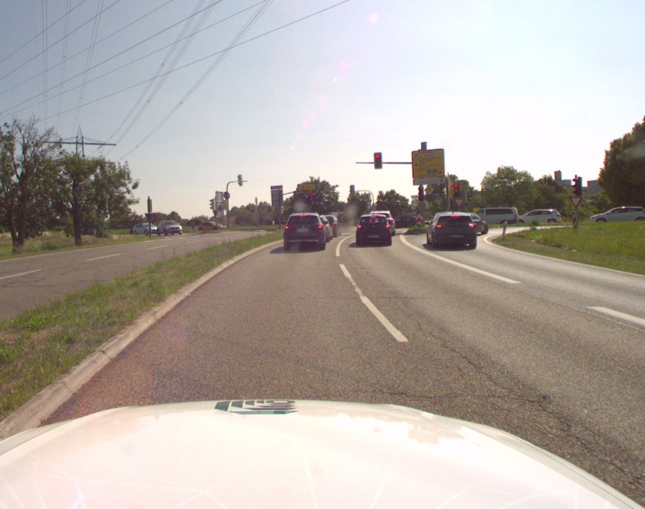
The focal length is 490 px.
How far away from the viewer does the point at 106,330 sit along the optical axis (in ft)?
18.6

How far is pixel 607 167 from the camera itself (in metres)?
55.8

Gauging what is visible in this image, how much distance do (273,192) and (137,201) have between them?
38433 mm

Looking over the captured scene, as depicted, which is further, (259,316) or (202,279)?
(202,279)

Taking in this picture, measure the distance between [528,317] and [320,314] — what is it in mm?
2888

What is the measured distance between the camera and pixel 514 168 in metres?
82.3

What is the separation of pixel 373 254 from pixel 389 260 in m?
2.43

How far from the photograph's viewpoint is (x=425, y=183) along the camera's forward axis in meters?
40.8

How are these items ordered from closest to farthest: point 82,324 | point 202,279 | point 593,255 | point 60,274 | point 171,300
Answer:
1. point 82,324
2. point 171,300
3. point 202,279
4. point 60,274
5. point 593,255

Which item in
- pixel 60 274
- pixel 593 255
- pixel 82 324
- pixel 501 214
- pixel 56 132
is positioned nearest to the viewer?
pixel 82 324

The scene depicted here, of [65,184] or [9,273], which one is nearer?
[9,273]

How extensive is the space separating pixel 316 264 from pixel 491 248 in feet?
30.3

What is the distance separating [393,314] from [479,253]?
12.0 metres

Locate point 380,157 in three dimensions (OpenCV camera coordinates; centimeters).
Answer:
(444, -796, 4127)

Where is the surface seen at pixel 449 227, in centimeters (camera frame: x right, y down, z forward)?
(506, -116, 2142)

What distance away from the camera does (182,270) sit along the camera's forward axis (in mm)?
11633

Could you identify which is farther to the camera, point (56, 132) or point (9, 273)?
point (56, 132)

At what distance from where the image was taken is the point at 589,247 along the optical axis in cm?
2013

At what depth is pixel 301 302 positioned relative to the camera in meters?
8.51

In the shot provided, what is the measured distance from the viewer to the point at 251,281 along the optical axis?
11063 millimetres

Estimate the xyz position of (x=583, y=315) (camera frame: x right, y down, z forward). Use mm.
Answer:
(3630, 824, 7788)

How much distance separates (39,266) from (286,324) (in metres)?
11.2

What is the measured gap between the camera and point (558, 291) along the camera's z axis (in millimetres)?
9950
